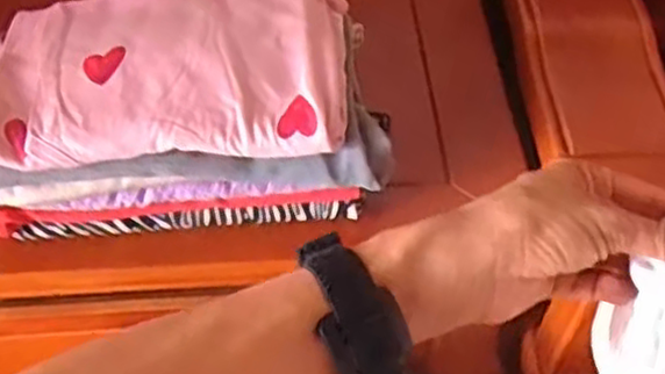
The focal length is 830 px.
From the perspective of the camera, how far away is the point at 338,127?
1.869 ft

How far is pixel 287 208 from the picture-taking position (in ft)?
2.090

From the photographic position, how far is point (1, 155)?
0.572m

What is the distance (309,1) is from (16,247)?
293mm

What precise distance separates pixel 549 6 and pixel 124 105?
1.266 feet

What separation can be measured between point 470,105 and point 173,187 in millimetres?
281

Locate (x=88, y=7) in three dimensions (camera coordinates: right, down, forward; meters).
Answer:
(-0.190, -0.140, 0.636)

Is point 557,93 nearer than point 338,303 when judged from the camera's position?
No

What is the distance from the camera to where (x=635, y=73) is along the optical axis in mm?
683

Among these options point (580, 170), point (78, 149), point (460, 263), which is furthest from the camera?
point (78, 149)

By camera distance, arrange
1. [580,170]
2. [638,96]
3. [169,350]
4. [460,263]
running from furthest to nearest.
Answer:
[638,96]
[580,170]
[460,263]
[169,350]

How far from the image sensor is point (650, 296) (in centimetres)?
39.6

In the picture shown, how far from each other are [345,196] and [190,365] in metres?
0.316

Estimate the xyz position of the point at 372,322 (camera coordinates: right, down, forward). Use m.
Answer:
(0.017, 0.057, 0.348)

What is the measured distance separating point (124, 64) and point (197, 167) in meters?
0.091

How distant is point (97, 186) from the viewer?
587 mm

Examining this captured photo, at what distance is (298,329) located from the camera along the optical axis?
0.340 meters

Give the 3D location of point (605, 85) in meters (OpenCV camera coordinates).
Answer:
(0.221, -0.083, 0.678)

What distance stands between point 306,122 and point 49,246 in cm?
23.5

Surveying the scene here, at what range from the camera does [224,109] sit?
0.562 metres

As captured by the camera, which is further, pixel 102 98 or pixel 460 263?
pixel 102 98

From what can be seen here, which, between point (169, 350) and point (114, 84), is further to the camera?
point (114, 84)

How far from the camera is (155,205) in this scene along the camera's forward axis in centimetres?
61.1
